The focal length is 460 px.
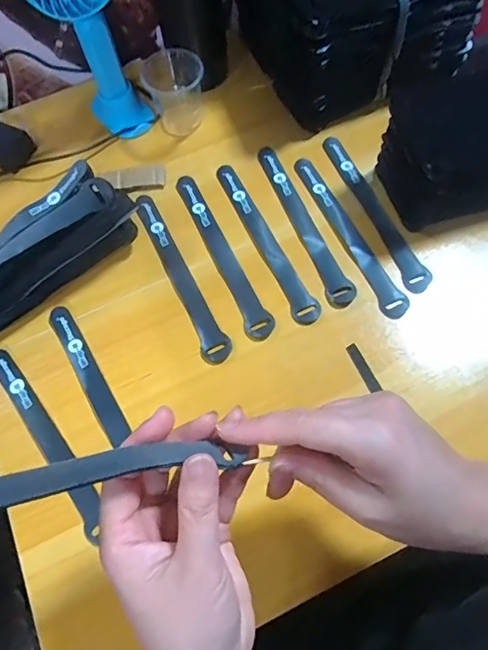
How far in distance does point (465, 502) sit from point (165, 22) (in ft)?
1.85

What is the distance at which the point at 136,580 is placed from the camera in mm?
215

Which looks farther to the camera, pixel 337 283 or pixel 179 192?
pixel 179 192

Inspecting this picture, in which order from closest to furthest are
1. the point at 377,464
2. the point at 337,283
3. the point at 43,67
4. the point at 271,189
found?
the point at 377,464, the point at 337,283, the point at 271,189, the point at 43,67

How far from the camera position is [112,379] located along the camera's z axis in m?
0.42

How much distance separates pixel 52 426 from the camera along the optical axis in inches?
15.97

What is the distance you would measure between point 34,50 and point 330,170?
404 millimetres

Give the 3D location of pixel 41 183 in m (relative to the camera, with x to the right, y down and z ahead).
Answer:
(-0.235, -0.164, 0.531)

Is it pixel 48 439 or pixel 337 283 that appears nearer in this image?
pixel 48 439

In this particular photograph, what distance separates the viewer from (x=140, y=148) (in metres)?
0.55

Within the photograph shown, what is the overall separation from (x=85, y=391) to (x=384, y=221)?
0.34m

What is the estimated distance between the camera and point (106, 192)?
421 mm

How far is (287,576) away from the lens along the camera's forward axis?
0.35m

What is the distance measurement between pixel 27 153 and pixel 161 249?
0.23 meters

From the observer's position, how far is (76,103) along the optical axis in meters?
0.62

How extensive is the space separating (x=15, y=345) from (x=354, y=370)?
0.32 metres

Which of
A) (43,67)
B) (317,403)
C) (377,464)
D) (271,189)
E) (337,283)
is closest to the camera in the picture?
(377,464)

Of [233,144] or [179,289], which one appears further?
[233,144]

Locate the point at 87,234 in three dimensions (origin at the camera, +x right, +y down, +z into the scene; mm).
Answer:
(-146, -85, 425)

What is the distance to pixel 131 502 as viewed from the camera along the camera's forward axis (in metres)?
0.23

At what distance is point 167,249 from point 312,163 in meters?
0.19

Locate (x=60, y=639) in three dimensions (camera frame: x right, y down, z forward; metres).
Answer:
(-0.138, 0.237, 0.345)

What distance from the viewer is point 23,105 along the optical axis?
0.62 meters
